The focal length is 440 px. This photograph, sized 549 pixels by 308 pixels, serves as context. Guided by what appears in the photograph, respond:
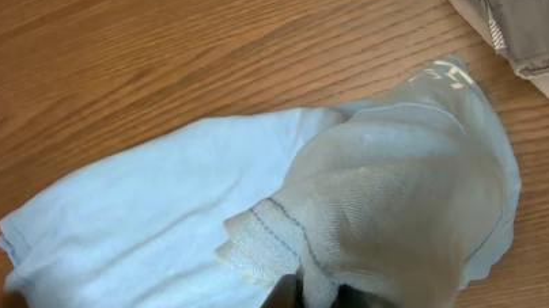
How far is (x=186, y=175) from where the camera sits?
432 mm

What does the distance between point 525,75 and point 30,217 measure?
1.635 feet

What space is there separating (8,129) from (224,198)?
0.27 m

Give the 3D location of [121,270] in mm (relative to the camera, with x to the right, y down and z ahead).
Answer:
(-151, 116, 460)

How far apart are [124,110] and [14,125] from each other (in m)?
0.14

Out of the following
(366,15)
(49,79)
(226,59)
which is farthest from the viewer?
(49,79)

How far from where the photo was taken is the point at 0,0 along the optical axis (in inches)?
20.06

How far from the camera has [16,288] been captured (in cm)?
50.7

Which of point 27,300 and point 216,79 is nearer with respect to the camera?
point 216,79

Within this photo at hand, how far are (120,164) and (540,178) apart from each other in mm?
384

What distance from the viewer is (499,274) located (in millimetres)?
339

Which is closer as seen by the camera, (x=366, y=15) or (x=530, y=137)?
(x=530, y=137)

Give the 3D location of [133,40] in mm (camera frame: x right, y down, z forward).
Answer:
(-140, -115, 451)

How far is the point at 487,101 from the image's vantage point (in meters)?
0.33

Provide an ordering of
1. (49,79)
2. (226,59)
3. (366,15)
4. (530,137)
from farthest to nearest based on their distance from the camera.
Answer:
(49,79) → (226,59) → (366,15) → (530,137)

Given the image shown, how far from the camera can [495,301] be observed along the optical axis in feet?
1.12

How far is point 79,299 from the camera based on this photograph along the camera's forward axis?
1.569 ft

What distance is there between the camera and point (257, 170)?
15.98 inches

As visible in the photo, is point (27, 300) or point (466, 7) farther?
point (27, 300)

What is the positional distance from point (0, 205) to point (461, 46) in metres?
0.51

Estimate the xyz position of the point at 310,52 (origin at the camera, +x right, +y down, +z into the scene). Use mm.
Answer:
(33, -91, 388)

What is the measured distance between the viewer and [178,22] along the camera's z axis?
1.420ft

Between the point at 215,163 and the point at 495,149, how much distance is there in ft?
0.80
